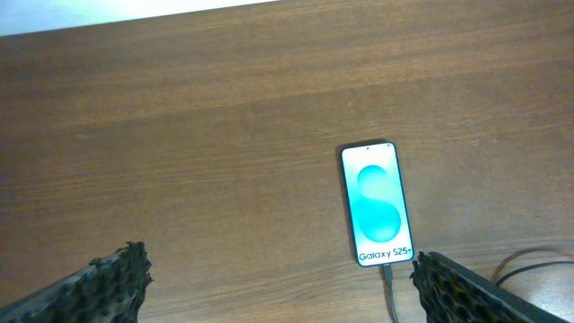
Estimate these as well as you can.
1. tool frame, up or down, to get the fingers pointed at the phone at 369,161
Down.
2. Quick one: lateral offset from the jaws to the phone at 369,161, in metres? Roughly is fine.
0.11 metres right.
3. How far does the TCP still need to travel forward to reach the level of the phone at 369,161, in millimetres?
Approximately 285 millimetres.
